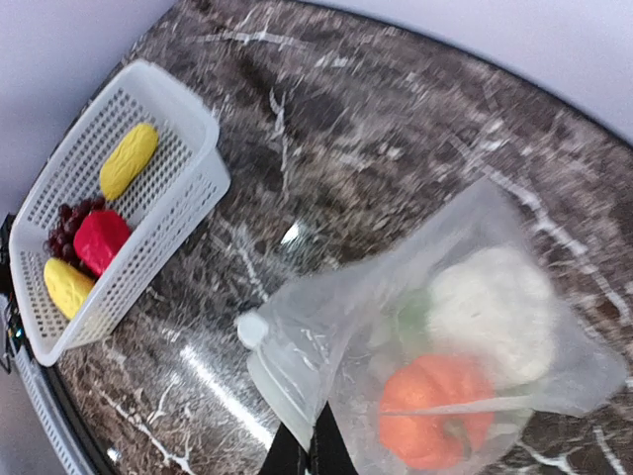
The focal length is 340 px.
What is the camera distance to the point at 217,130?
291 mm

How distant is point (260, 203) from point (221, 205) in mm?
53

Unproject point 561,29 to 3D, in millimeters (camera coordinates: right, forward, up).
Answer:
(264, 236, 217)

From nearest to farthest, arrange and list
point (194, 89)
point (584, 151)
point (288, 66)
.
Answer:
1. point (584, 151)
2. point (288, 66)
3. point (194, 89)

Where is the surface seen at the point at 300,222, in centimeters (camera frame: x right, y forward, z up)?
(-0.8, 35.5, 1.7)

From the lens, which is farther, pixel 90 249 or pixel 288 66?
pixel 288 66

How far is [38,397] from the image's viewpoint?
0.414m

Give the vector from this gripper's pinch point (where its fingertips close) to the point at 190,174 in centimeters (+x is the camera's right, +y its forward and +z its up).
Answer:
(-10.3, 18.9, 10.8)

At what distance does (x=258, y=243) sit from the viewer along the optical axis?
0.362 metres

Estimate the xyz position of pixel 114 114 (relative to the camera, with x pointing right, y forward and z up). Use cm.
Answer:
(-27.7, 41.0, 17.7)

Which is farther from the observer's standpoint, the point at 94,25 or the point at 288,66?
the point at 94,25

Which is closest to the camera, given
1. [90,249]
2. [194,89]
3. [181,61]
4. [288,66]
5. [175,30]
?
[90,249]

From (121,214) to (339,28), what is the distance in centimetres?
41.6

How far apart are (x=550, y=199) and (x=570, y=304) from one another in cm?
10.5

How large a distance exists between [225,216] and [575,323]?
0.388 m

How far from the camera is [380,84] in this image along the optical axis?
374 mm

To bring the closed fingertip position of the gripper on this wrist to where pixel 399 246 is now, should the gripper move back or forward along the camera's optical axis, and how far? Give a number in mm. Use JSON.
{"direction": "forward", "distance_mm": 220}

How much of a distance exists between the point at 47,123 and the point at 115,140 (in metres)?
0.339

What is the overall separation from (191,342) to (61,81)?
631 mm

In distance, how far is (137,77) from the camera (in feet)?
1.264

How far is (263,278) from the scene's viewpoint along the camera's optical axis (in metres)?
0.348

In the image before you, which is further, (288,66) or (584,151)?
(288,66)

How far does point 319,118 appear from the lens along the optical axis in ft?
1.264

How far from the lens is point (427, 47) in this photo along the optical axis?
37.0 centimetres

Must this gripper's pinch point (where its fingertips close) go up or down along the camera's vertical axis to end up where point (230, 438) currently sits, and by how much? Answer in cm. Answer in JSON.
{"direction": "down", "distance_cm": 15.9}

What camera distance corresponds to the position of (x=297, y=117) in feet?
1.302

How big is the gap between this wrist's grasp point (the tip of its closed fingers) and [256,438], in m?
0.261
